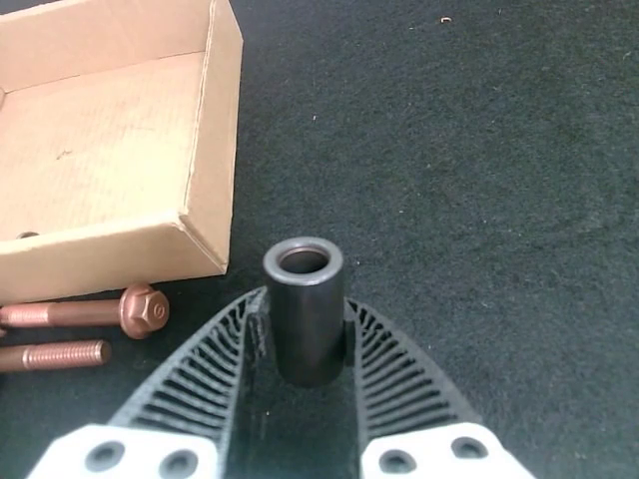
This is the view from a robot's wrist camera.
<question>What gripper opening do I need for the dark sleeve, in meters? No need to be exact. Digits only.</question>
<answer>0.02</answer>
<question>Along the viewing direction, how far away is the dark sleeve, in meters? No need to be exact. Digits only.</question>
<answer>0.11</answer>
